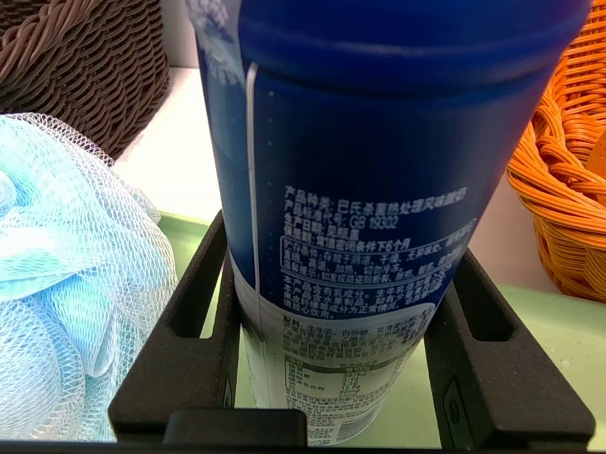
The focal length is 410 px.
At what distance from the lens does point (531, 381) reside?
7.4cm

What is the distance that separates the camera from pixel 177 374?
0.249 ft

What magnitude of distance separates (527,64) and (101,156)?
0.439ft

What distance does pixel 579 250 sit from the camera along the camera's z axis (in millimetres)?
142

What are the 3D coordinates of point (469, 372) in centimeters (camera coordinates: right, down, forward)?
(3.1, 2.7, 7.8)

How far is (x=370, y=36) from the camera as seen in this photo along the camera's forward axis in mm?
43

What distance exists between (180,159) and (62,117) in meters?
0.079

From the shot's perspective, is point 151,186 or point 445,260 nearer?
point 445,260

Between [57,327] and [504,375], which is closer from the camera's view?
[504,375]

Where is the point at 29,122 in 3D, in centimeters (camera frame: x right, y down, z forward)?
(-8.5, -3.2, 12.4)

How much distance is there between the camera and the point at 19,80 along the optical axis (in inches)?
7.37

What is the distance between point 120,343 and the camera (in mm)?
124

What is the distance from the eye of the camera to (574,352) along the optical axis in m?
0.167

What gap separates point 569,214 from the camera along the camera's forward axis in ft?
0.340

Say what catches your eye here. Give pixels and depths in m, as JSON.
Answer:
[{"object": "upright blue bottle", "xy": [362, 190], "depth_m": 0.056}]

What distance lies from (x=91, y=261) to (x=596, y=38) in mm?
261

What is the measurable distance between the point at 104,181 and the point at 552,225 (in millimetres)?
131

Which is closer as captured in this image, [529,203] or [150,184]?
[529,203]
